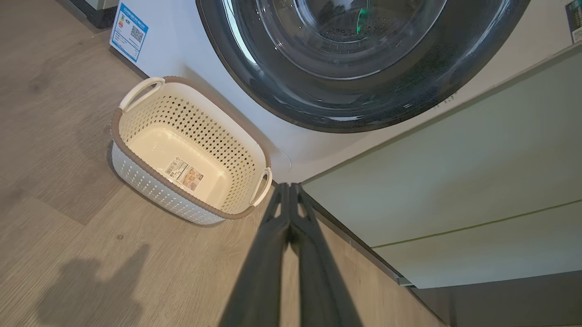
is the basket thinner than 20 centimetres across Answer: No.
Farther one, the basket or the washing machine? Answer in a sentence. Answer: Of the basket and the washing machine, the one with the larger depth is the basket.
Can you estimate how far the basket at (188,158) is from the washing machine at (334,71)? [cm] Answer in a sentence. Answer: The real-world distance between the washing machine at (334,71) and the basket at (188,158) is approximately 40.3 centimetres.
